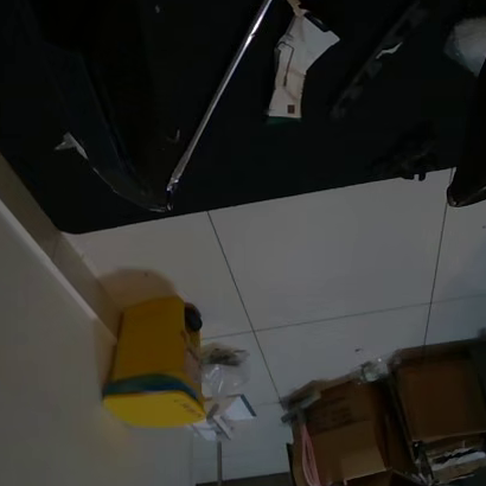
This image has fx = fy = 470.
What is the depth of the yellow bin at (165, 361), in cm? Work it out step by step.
True size ≈ 18.2 cm
Opposite edges: (113, 364), (198, 360)
Size in pixels = √((198 - 113)² + (364 - 360)²) = 85 px
Depth = focal length × true size / size in pixels = 470 × 18.2 / 85 = 100.6 cm
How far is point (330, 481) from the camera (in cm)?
133.0
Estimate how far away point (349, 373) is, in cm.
142.6
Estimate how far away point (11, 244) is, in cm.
78.6
